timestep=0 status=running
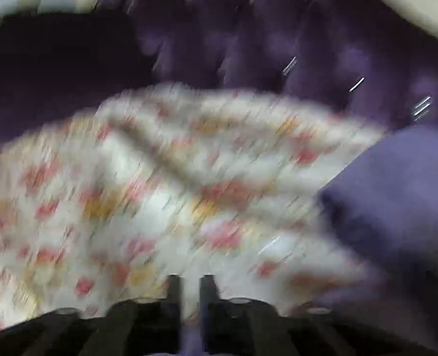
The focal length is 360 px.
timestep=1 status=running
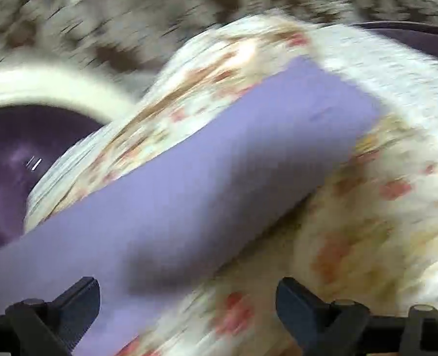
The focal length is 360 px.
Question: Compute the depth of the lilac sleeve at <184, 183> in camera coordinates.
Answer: The camera is 221 millimeters from the lilac sleeve at <184, 183>.

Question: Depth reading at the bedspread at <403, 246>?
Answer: Estimated at 138 millimeters.

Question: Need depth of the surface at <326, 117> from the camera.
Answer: I'd say 180 millimeters.

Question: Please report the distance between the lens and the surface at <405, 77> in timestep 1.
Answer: I'd estimate 205 millimeters.

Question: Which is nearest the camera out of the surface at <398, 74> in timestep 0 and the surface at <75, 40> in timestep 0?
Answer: The surface at <398, 74> in timestep 0 is nearer.

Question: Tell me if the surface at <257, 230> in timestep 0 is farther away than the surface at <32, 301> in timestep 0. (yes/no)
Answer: Yes.

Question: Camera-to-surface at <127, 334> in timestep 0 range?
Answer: Estimated at 75 millimeters.

